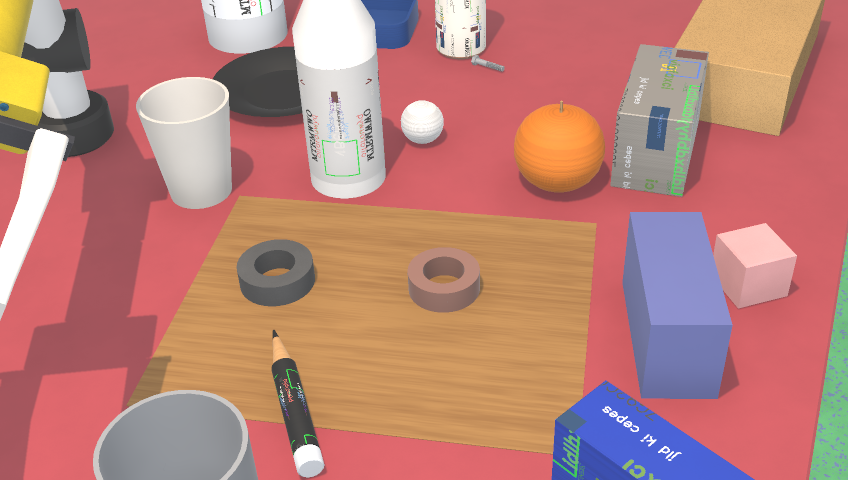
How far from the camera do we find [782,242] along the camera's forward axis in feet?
2.52

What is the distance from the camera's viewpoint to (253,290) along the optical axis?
2.592ft

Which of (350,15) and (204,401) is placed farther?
(350,15)

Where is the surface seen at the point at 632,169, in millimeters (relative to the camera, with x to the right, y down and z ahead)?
(178, -60, 886)

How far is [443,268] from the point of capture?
32.00 inches

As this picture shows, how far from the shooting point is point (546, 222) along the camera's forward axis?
2.841ft

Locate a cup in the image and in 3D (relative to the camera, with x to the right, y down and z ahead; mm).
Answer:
(190, 143), at (-191, -79, 850)

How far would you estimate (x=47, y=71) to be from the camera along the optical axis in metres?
0.59

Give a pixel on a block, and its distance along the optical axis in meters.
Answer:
[675,306], 0.679 meters

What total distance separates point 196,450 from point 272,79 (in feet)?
1.75

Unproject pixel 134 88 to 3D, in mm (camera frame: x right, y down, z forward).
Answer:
(-299, -156, 1071)

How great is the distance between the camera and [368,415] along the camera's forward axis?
704mm

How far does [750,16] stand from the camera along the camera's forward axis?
39.82 inches

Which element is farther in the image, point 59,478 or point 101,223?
point 101,223

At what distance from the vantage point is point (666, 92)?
0.88 metres

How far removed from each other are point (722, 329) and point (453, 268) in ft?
0.74

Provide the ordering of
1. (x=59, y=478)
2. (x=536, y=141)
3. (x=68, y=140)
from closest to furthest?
(x=68, y=140) < (x=59, y=478) < (x=536, y=141)

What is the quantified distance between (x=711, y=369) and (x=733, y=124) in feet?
1.17

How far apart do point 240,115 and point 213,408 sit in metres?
0.48
